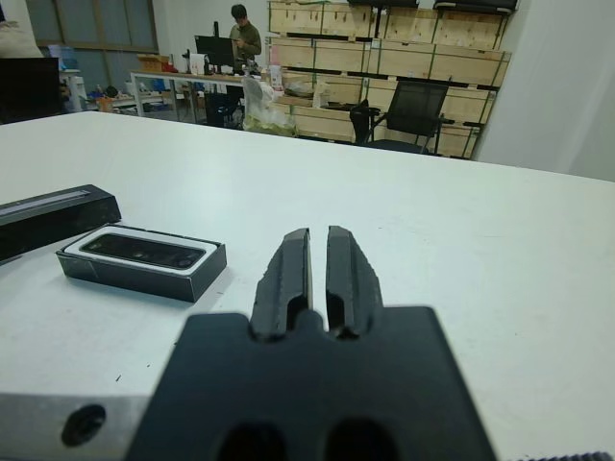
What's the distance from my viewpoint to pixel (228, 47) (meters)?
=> 3.262 meters
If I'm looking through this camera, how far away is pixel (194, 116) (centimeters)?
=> 367.5 centimeters
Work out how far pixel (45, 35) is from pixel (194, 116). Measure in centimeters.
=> 201.3 centimeters
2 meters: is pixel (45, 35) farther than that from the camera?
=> Yes
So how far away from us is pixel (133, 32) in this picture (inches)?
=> 160.9 inches
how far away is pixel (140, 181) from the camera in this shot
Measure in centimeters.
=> 38.1 centimeters
